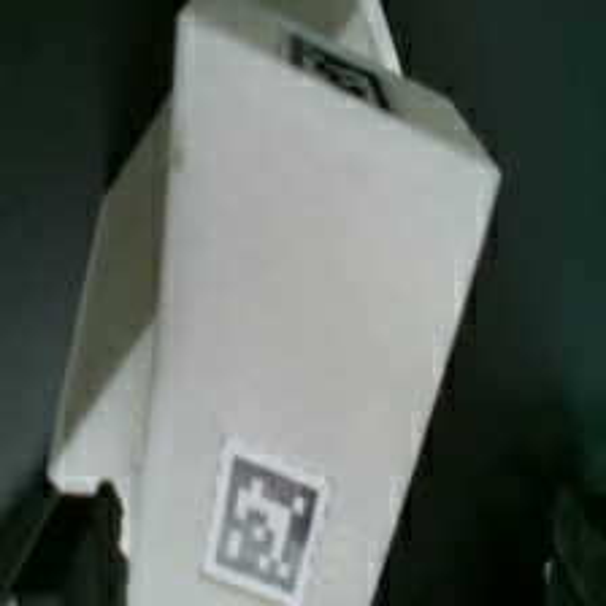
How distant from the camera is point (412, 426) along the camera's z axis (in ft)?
0.294

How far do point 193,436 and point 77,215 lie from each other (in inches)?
7.27

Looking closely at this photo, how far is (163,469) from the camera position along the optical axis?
0.303 ft

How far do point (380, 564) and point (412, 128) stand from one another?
2.28 inches

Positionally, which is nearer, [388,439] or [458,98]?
[388,439]

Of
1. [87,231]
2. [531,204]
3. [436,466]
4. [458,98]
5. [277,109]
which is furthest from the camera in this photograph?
[436,466]

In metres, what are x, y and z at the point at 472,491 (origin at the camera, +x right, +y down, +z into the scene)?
(0.147, 0.097, 0.382)

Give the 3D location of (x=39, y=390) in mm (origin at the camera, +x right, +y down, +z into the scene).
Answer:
(-161, 31, 257)

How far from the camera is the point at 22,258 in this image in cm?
23.5

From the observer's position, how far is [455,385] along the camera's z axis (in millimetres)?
342

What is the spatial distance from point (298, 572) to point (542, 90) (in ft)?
0.914

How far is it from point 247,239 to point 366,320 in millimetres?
25

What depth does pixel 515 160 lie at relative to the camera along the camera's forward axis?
302 millimetres

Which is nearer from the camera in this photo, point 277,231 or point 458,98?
point 277,231

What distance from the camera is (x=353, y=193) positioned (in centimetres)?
7.6

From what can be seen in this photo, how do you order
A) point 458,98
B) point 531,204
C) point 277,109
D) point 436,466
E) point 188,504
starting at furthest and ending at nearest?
point 436,466, point 531,204, point 458,98, point 188,504, point 277,109

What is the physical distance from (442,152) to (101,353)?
4.34 inches

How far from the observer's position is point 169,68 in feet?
0.757

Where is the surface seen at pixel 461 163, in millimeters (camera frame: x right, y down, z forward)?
(27, -13, 75)

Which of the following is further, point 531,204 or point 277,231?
point 531,204

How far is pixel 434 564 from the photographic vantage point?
39.3 centimetres

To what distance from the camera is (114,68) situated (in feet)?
0.733
